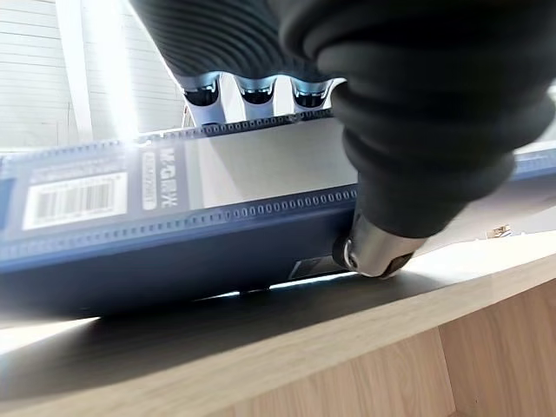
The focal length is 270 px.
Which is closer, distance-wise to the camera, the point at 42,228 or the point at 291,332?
the point at 42,228

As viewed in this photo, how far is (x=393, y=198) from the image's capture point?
0.074 metres

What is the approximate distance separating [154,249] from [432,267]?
0.195 meters

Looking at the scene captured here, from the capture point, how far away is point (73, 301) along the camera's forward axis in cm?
12.0

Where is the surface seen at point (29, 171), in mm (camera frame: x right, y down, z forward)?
(-93, -19, 99)

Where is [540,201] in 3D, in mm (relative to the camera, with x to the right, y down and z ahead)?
(124, -10, 132)

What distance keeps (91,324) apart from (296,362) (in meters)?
0.157

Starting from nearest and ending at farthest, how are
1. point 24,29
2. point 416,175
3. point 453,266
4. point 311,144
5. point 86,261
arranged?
point 416,175
point 86,261
point 311,144
point 453,266
point 24,29

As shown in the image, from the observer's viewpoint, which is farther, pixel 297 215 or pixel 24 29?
pixel 24 29

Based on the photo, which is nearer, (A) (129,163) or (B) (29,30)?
(A) (129,163)

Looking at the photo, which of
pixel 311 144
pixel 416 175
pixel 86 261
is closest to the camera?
pixel 416 175

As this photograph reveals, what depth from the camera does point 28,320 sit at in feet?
0.399

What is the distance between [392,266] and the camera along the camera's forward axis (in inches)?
4.02

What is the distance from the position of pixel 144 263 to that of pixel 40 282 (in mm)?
34

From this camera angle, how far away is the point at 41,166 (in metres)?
0.100

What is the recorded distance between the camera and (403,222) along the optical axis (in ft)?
0.261

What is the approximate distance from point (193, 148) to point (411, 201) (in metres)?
0.079

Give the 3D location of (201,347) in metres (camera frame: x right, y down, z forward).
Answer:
(-0.032, 0.048, 0.106)

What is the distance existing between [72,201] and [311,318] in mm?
102

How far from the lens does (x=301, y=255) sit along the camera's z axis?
12.8 cm

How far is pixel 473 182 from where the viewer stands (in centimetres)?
6.2

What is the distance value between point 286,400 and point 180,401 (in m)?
0.428

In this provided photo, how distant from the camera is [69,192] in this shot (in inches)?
3.72
